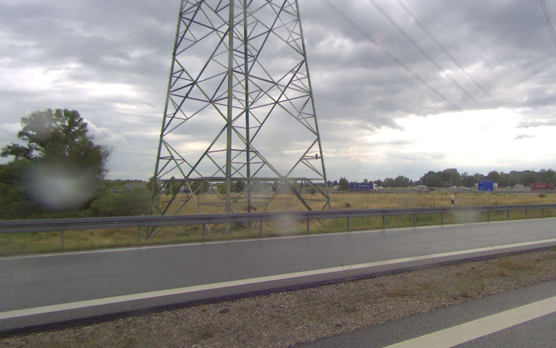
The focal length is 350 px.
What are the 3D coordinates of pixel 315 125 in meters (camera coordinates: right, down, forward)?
(2.96, -3.60, 27.37)

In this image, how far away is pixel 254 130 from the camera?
32547 millimetres

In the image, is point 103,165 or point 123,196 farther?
point 103,165

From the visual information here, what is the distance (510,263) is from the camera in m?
6.74

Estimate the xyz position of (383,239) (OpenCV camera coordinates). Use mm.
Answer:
(3185, 1886, 10450)

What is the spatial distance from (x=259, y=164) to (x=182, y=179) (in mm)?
9606

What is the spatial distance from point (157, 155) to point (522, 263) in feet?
82.6

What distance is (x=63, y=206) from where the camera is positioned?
42844 millimetres

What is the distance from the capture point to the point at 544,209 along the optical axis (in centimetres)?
2328

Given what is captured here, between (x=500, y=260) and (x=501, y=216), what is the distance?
14744 mm

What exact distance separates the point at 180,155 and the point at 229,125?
8.99 metres

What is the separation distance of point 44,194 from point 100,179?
600 cm

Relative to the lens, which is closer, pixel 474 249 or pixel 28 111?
pixel 474 249

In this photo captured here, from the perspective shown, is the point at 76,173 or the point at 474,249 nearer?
the point at 474,249

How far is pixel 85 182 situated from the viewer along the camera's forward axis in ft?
153

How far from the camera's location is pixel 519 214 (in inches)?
788

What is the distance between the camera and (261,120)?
31809mm

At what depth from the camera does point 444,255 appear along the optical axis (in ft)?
24.9

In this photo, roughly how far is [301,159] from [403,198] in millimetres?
37449

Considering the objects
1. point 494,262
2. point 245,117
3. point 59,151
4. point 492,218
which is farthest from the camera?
point 59,151

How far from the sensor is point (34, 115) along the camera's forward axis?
8276 cm

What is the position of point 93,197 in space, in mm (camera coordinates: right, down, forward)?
(-20973, 2565, 41415)

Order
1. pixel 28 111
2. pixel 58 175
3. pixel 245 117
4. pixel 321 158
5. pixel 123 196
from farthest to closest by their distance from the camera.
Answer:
1. pixel 28 111
2. pixel 58 175
3. pixel 123 196
4. pixel 245 117
5. pixel 321 158
